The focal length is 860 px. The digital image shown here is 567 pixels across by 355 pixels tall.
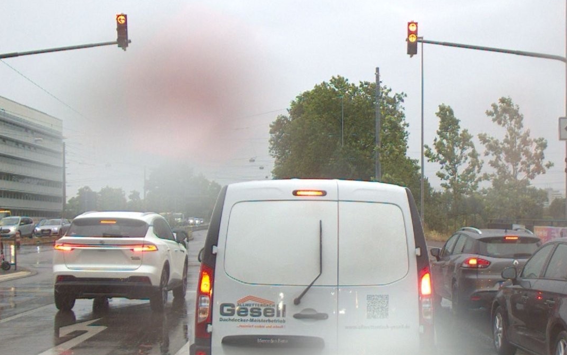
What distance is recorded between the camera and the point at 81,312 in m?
14.2

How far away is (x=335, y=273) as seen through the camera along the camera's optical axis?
5.73 metres

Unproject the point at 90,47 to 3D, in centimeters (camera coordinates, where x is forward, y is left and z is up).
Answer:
(2334, 511, 326)

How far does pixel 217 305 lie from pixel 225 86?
4.57 feet

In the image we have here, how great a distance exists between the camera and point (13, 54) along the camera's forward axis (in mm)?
23517

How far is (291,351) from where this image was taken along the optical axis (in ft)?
18.6

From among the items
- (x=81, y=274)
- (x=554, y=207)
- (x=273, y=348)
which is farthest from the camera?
(x=554, y=207)

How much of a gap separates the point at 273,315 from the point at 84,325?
25.1 ft

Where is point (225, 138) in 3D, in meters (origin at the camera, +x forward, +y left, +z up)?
(5.79, 0.38, 0.24)

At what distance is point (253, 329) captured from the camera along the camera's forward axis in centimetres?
572

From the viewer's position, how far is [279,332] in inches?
224

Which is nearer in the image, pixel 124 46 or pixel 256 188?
pixel 256 188

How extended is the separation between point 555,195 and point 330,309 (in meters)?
18.7

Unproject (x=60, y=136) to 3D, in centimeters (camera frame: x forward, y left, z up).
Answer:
(1417, 359, 62)

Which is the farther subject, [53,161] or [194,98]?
[53,161]

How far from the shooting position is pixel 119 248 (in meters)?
14.2

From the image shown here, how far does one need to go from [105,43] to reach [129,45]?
2.63 ft

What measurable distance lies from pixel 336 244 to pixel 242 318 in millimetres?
788

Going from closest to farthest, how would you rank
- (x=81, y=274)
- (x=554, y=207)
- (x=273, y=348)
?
(x=273, y=348)
(x=81, y=274)
(x=554, y=207)

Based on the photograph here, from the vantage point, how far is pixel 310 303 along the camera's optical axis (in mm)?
5724

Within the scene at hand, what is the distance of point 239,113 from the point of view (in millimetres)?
5847

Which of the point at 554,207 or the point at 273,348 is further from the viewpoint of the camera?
the point at 554,207

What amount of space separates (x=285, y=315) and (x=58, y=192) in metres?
9.45
